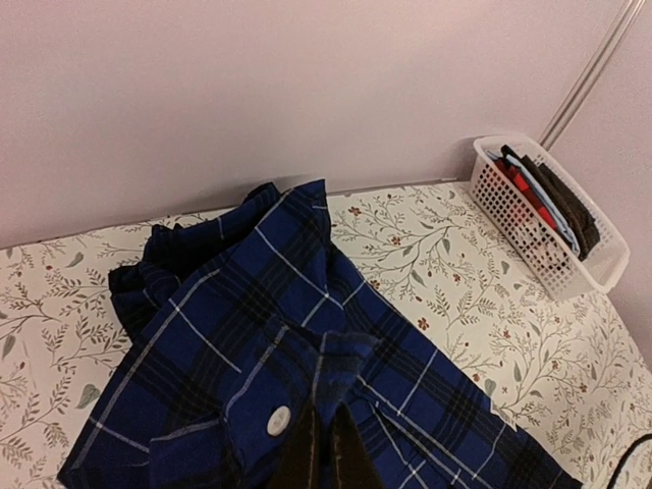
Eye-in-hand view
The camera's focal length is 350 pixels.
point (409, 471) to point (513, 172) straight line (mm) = 433
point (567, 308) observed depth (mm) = 510
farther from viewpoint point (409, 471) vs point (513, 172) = point (513, 172)
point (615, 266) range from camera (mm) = 471
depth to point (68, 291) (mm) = 321
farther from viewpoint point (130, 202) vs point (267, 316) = point (130, 202)
